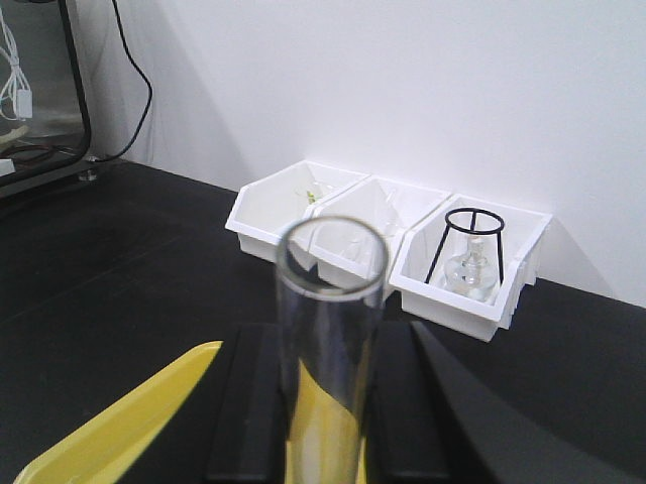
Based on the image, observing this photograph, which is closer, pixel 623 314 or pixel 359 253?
pixel 359 253

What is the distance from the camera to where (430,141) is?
831 millimetres

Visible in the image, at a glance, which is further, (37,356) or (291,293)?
(37,356)

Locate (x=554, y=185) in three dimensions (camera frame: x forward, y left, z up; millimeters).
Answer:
(745, -342, 59)

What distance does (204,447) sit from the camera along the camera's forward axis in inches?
2.92

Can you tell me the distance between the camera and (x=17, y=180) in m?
1.057

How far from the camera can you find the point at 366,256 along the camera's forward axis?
0.314 feet

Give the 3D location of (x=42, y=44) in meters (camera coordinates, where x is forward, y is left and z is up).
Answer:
(1.041, 0.580, 0.373)

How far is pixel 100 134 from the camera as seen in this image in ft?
4.316

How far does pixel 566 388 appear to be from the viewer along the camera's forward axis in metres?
0.588

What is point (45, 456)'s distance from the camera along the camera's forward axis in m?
0.463

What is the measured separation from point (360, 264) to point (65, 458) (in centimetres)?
49.5

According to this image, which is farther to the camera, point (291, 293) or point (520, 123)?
point (520, 123)

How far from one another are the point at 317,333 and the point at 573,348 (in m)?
0.667

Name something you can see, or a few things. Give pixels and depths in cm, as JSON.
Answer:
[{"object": "yellow tray", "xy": [122, 429], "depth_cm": 51.3}]

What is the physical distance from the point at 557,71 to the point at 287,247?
712mm

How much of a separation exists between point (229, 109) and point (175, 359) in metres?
0.596

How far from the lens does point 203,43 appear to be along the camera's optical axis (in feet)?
3.392
